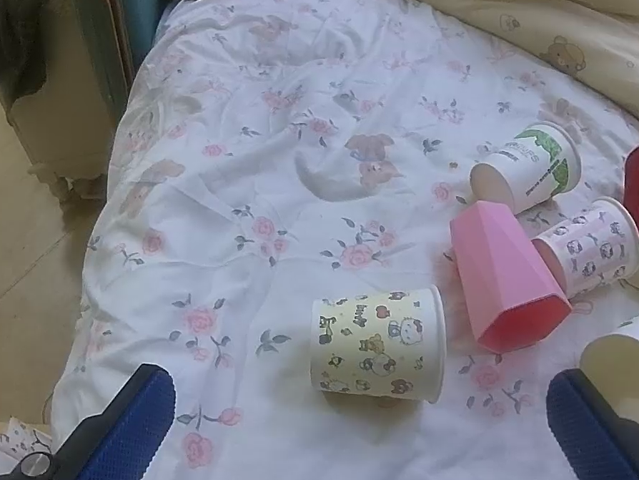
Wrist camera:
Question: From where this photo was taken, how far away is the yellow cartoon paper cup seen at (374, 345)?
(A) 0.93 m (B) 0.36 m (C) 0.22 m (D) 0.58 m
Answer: C

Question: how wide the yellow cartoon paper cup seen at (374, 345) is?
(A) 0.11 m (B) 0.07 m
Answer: B

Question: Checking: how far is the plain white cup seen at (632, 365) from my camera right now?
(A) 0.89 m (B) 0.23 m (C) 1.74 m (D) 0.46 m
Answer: B

